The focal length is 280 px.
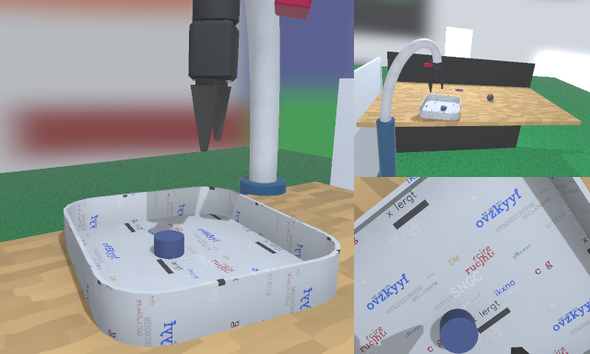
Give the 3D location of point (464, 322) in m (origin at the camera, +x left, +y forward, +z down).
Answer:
(0.007, 0.263, 0.053)

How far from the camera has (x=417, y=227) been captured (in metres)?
0.259

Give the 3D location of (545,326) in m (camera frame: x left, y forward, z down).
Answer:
(-0.074, 0.298, 0.062)

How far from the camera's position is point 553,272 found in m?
0.285

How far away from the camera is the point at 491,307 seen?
286 millimetres

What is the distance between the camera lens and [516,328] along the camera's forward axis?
294 millimetres

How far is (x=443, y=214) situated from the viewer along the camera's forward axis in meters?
0.259

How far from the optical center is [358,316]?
0.271 m

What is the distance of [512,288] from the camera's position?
0.284 meters

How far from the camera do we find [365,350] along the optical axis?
11.04 inches

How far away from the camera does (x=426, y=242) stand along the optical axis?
26.3 cm
